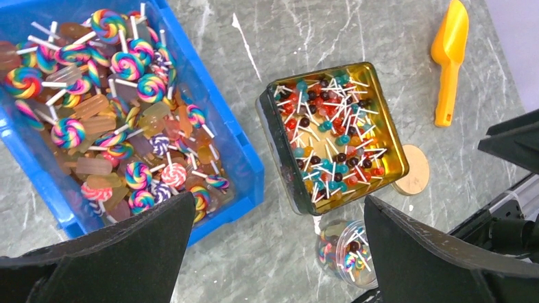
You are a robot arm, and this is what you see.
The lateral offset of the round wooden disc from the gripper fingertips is 20 cm to the right.
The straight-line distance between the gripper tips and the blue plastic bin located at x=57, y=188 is 17 cm.
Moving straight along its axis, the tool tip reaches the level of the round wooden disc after 20 cm.
